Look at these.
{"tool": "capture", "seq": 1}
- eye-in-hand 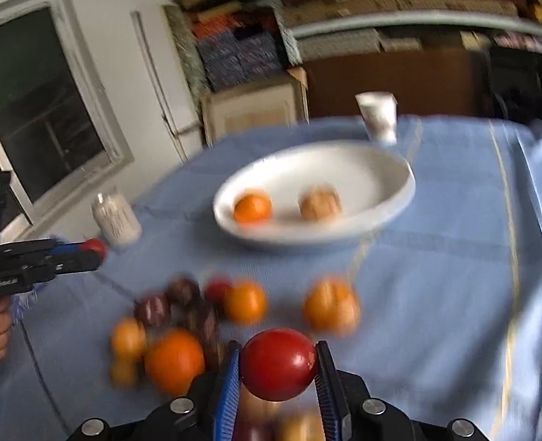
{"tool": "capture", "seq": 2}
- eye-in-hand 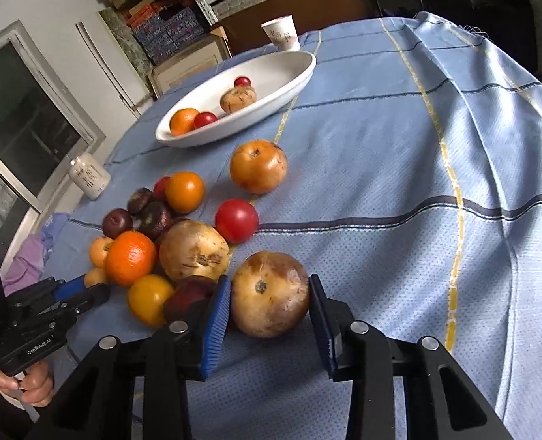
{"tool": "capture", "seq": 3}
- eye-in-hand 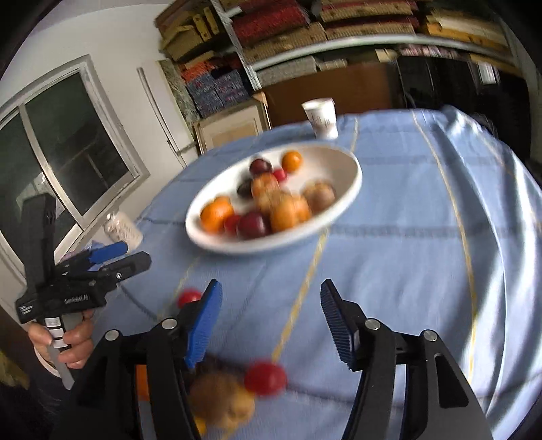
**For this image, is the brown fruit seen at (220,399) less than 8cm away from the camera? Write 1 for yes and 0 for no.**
0

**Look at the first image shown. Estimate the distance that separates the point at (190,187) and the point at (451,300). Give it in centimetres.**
51.7cm

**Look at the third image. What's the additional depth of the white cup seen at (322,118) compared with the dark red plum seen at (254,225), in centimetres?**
18.8cm

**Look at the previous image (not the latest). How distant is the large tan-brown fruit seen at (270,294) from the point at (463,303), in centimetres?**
9.9cm

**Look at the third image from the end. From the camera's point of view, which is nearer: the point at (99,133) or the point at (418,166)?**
the point at (418,166)

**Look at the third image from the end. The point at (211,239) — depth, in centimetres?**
39.9cm

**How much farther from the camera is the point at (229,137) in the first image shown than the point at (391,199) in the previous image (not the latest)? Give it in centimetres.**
69.2cm

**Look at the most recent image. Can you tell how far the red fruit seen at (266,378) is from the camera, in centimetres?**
11.4cm

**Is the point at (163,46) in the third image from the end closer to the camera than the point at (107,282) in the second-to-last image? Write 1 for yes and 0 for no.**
0

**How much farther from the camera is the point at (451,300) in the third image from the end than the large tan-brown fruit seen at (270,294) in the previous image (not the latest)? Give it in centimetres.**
10.4cm

